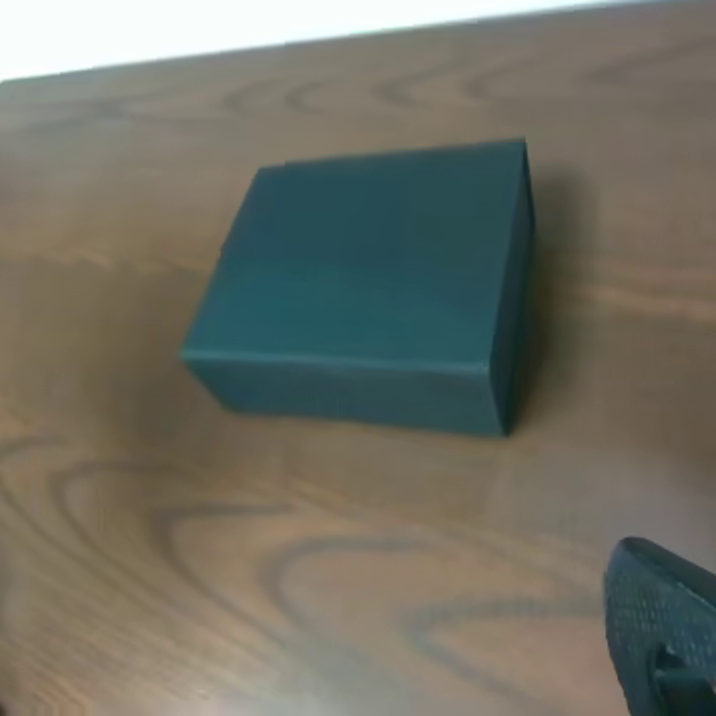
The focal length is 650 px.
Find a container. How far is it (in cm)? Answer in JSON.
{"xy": [376, 285], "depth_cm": 39.8}
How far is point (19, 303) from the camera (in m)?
0.69
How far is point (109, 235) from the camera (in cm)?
69.5
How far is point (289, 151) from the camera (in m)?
0.65
